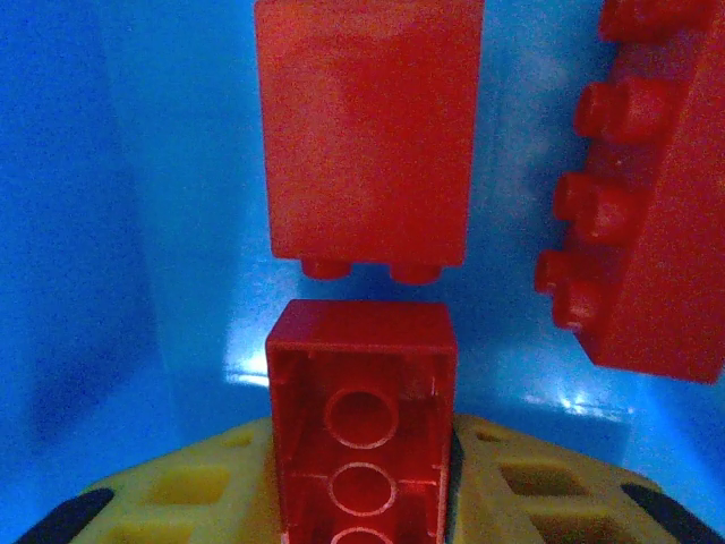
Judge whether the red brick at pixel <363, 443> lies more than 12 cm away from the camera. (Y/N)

N

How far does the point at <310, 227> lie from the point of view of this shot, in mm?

71 mm

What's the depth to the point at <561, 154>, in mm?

90 mm

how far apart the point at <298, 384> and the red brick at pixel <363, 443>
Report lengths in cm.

1.7 cm

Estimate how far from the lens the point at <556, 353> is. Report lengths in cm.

10.6 cm

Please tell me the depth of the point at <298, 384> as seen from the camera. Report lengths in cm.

8.5 cm

